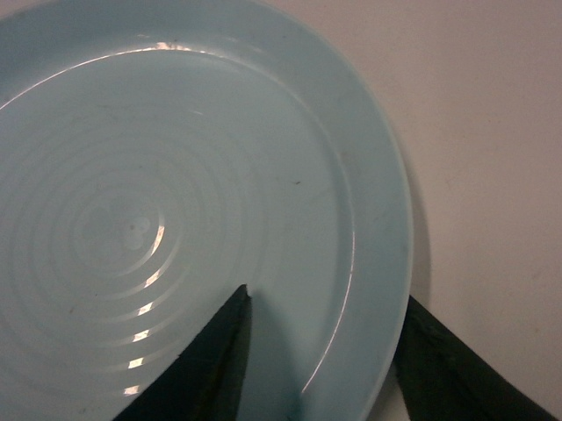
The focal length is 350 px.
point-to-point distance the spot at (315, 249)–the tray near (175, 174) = 2.1 inches
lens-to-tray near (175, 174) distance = 4.7 inches
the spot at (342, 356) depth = 3.7 inches
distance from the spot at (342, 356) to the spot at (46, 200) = 4.3 inches
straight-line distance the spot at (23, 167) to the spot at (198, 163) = 2.5 inches
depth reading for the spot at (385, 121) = 4.3 inches
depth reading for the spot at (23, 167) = 5.0 inches
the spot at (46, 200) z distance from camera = 4.8 inches
